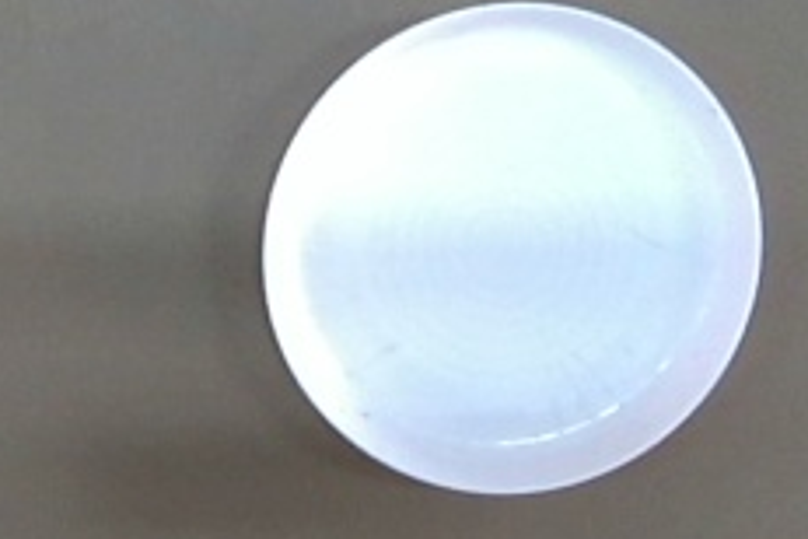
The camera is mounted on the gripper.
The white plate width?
Around 184 mm.

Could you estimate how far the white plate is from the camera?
Around 514 mm.

